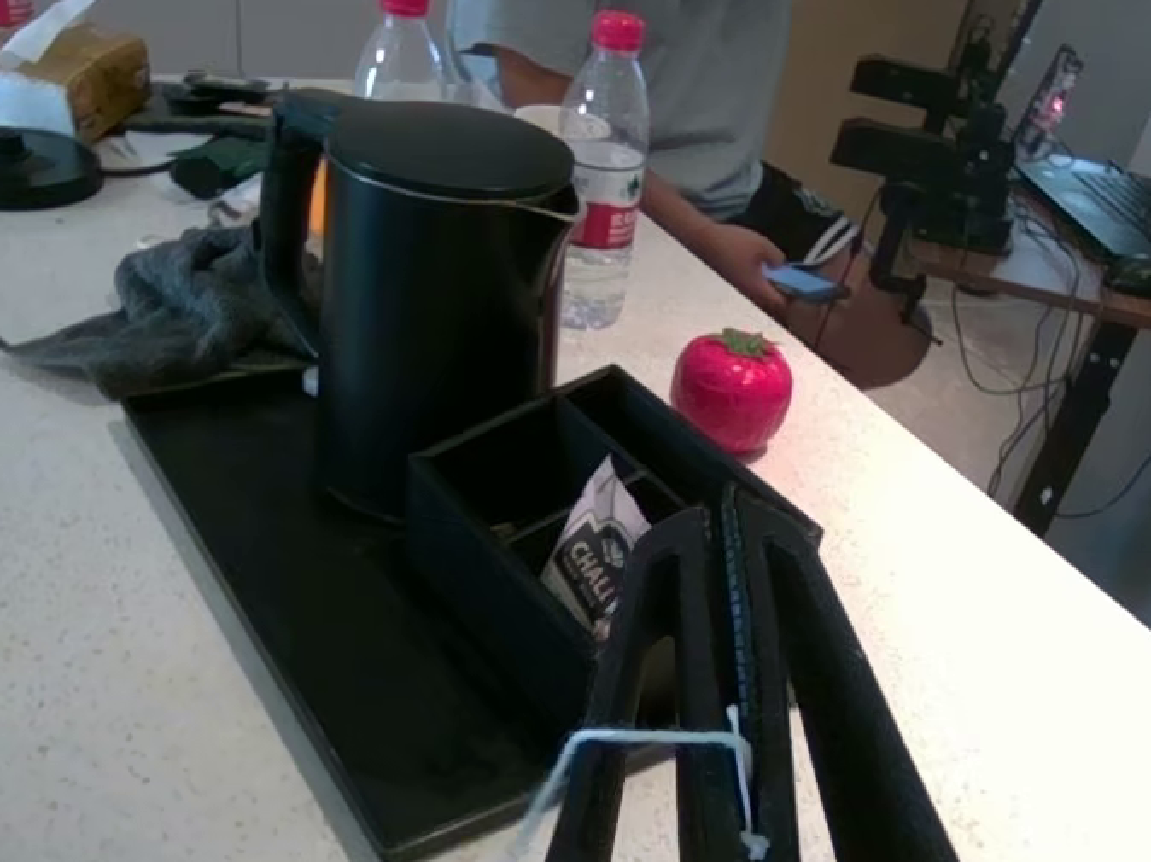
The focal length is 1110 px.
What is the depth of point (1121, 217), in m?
1.336
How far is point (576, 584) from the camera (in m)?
0.483
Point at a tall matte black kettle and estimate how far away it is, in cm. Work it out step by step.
Pixel: (436, 306)
Edge pixels: (375, 512), (431, 103)
Size in the image = sqrt((431 - 375)**2 + (512 - 103)**2) = 413 px
Physical size ~ 20.9 cm
Distance = focal length * physical size / size in the image = 1110 * 20.9 / 413 = 56.2 cm
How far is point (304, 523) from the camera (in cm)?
57.9
